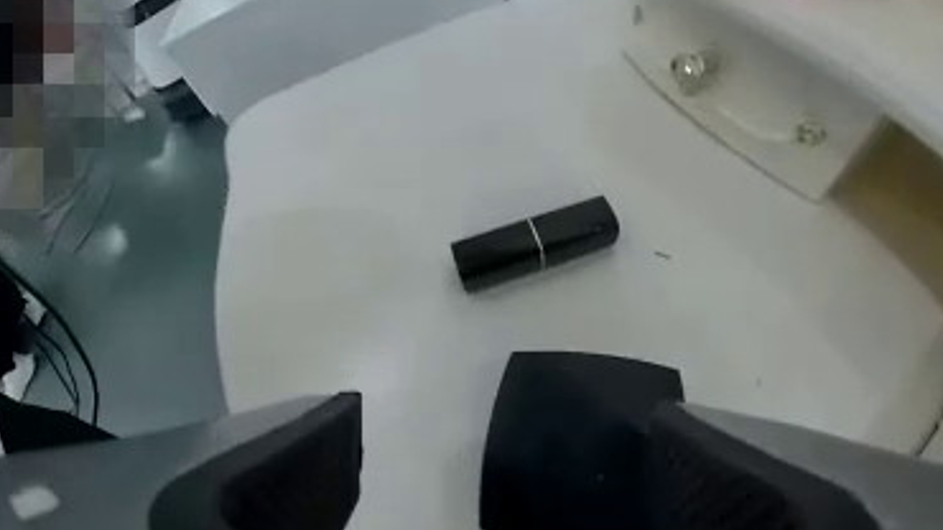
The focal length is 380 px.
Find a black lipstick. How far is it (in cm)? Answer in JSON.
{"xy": [533, 245], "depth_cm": 16.6}
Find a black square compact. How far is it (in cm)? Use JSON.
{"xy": [569, 467], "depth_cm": 11.1}
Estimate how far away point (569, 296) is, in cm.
17.0
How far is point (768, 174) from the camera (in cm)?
18.8
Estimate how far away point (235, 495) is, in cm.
4.4
